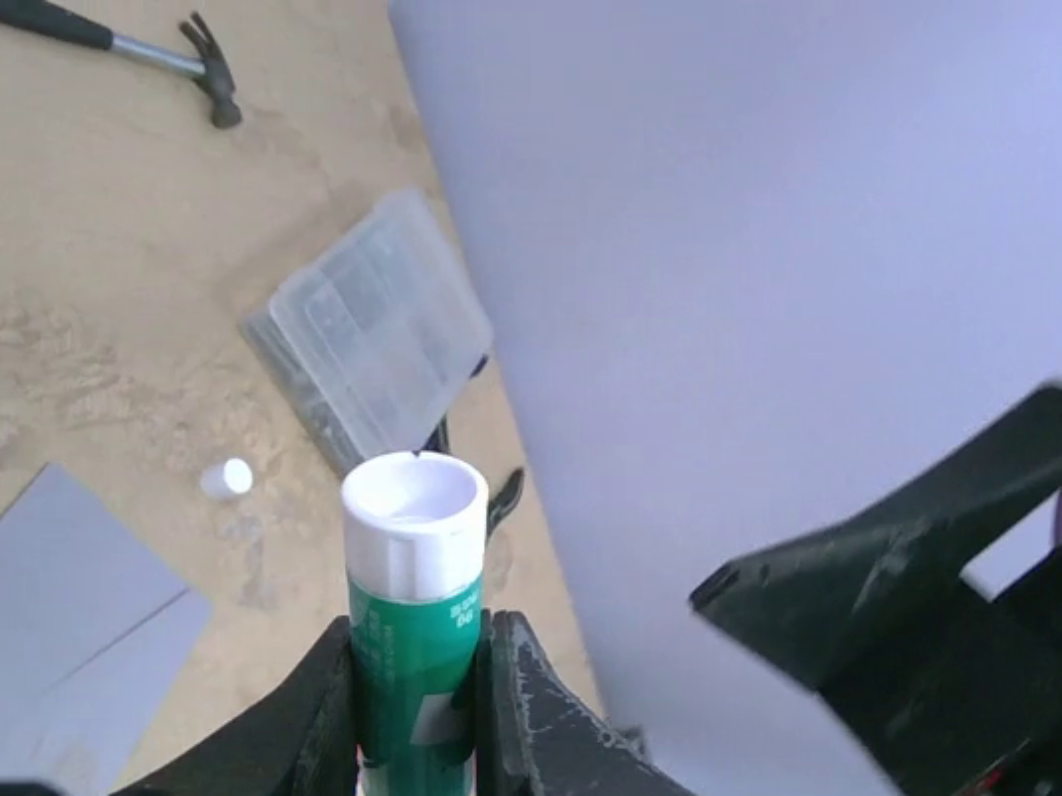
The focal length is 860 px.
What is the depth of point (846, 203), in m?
0.640
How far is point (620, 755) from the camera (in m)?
0.087
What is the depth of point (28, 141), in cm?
41.6
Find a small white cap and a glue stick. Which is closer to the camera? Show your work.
Small white cap: at (225, 481), depth ≈ 45.1 cm
Glue stick: at (413, 495), depth ≈ 11.4 cm
Comparison: 11.4 < 45.1
Closer: glue stick
